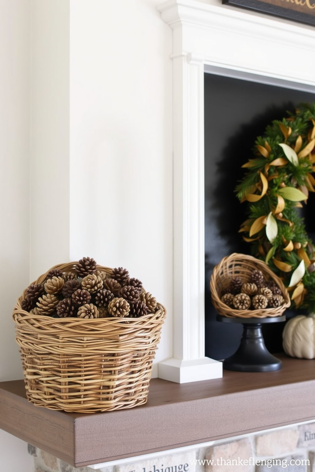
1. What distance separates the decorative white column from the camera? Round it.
2.2 m
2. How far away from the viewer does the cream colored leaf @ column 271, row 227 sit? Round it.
2.3 m
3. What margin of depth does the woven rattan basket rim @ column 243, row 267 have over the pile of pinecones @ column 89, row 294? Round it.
0.5 m
